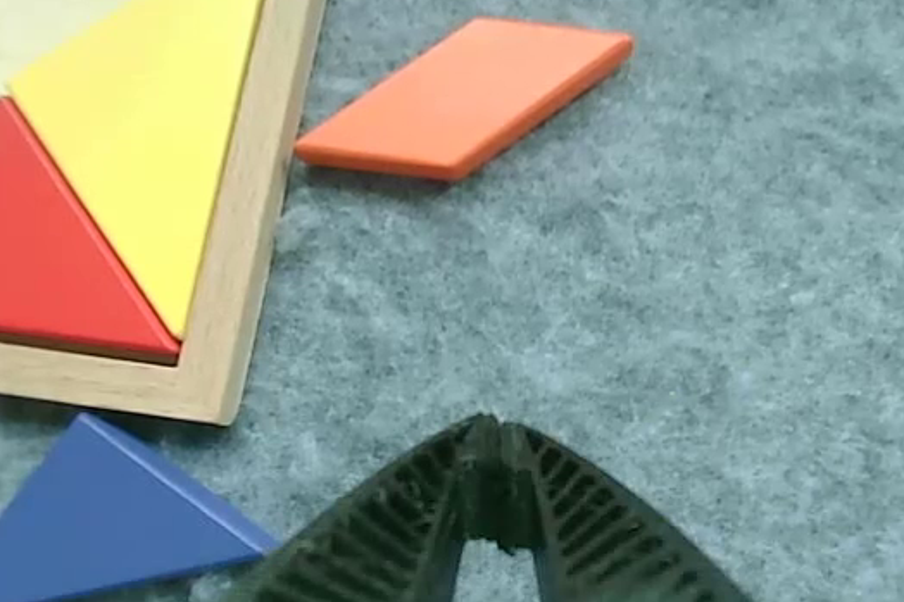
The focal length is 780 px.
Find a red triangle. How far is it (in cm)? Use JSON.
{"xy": [57, 287], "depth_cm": 15.3}
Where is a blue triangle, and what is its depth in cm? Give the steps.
Pixel: (107, 516)
Edge pixels: (95, 418), (129, 586)
Size in the image = √((129 - 95)² + (586 - 418)²) = 171 px
Physical size ≈ 3.2 cm
Distance = focal length × physical size / size in the image = 780 × 3.2 / 171 = 14.6 cm
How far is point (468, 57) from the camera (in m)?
0.165
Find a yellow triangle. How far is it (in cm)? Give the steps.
Pixel: (130, 102)
Edge pixels: (18, 75), (231, 125)
Size in the image = √((231 - 18)² + (125 - 75)²) = 219 px
Physical size ≈ 4.6 cm
Distance = focal length × physical size / size in the image = 780 × 4.6 / 219 = 16.4 cm
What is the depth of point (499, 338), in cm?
16.1
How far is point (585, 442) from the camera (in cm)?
15.7
